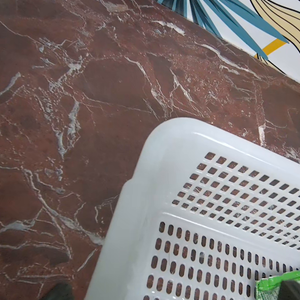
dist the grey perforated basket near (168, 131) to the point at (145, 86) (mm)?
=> 167 mm
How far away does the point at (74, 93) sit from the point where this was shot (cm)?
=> 28.2 cm
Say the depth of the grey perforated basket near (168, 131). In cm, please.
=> 16.5 cm
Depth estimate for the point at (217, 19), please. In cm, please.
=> 42.5 cm
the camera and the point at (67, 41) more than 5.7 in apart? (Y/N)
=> Y
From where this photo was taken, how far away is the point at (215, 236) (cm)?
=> 24.6 cm
